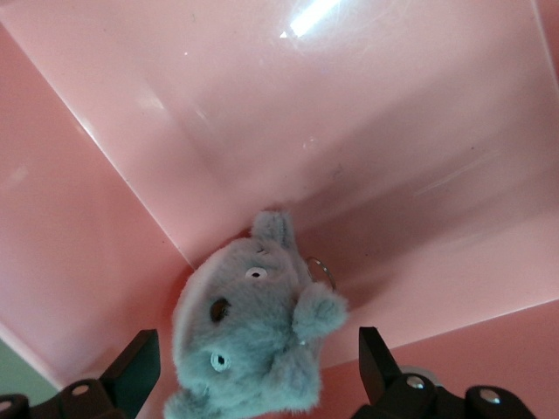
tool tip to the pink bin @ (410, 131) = 4.9 inches
